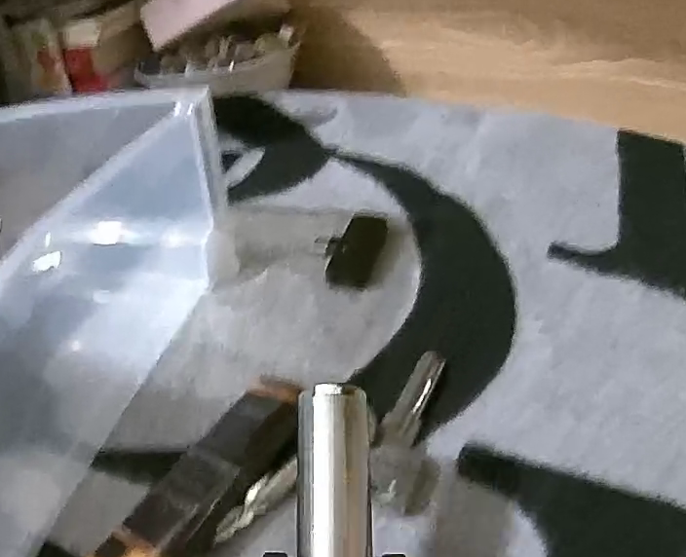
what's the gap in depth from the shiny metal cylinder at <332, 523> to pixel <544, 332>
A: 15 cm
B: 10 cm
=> B
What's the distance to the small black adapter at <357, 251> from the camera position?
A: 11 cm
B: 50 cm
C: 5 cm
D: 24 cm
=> D
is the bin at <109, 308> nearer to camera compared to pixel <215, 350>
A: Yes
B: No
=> A
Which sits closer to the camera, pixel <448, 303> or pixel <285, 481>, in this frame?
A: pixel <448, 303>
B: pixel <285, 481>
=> B
